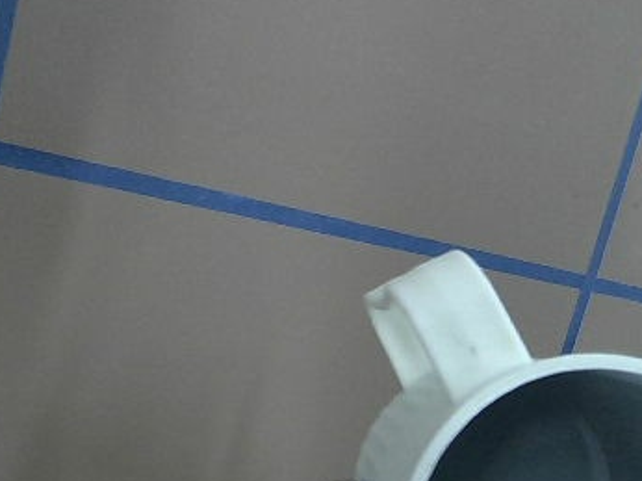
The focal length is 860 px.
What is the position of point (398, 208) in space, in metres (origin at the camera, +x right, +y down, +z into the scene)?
(0.043, -0.017, 0.483)

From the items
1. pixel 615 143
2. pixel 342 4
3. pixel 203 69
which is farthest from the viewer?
pixel 615 143

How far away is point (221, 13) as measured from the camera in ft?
1.332

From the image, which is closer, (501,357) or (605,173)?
(501,357)

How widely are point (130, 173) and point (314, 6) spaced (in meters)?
0.125

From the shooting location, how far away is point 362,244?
0.475 meters

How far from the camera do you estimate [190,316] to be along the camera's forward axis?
42.9 centimetres

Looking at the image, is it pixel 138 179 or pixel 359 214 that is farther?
pixel 359 214

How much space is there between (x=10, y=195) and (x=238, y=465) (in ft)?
0.625

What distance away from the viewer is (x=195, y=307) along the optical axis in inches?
16.91

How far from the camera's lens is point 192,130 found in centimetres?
41.0

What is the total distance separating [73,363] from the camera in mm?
401

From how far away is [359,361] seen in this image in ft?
1.607

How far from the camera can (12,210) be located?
1.224ft

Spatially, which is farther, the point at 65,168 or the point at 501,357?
the point at 65,168

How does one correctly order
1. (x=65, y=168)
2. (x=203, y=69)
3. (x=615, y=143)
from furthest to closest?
(x=615, y=143)
(x=203, y=69)
(x=65, y=168)

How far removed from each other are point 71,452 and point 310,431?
136mm

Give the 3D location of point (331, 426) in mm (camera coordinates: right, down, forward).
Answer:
(6, 105, 489)

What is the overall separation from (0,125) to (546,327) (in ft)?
1.188

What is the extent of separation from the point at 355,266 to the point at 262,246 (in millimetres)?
60

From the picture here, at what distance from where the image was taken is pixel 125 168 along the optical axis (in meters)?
0.396

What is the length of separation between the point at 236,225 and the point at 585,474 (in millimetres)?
240

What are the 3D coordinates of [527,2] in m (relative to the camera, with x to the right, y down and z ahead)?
(0.117, -0.135, 0.501)
